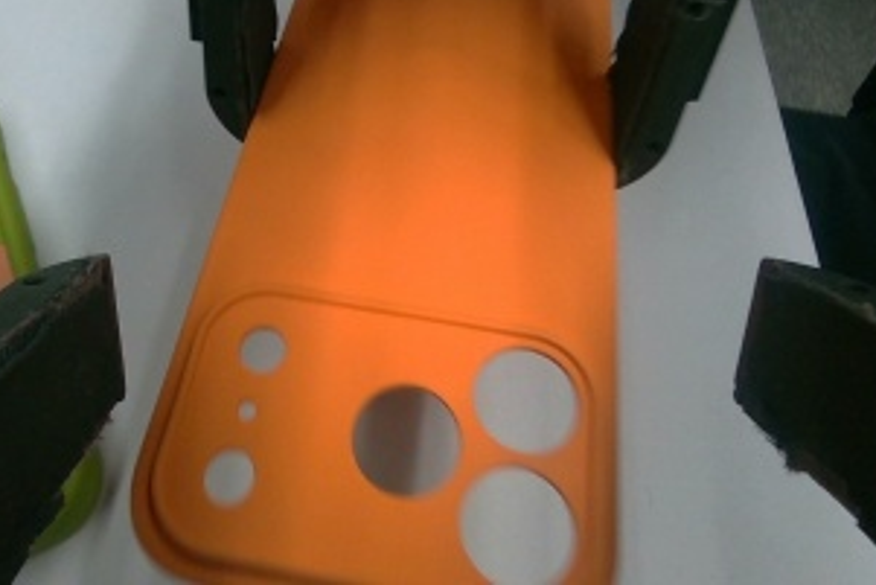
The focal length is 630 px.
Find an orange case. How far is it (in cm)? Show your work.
Position in the image: (411, 245)
Edge pixels: (210, 254), (612, 254)
Apparent size = 612 - 210 = 402 px
Actual size ≈ 7.5 cm
Distance from the camera = focal length × actual size / apparent size = 630 × 7.5 / 402 = 11.8 cm
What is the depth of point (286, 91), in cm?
13.7
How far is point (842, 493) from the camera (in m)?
0.073
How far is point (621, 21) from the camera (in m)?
0.255
